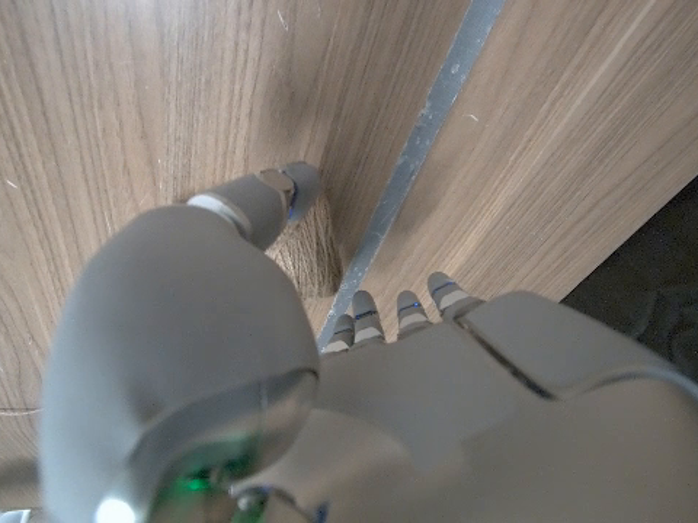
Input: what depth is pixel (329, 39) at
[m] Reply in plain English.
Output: Measured from the camera, pixel (329, 39) is 0.177m away.
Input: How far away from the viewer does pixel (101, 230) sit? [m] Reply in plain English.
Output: Pixel (101, 230) sits 0.209m from the camera.
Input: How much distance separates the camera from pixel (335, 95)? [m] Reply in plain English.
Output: Looking through the camera, pixel (335, 95) is about 0.196m away.
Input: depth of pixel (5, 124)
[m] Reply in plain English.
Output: The photo places pixel (5, 124) at a depth of 0.157m.
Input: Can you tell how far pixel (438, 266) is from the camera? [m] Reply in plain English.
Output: The photo places pixel (438, 266) at a depth of 0.319m.
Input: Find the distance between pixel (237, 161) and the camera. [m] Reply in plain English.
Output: The camera sees pixel (237, 161) at a depth of 0.205m.
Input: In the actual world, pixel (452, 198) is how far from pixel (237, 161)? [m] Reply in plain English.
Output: The direct distance between pixel (452, 198) and pixel (237, 161) works out to 0.167m.
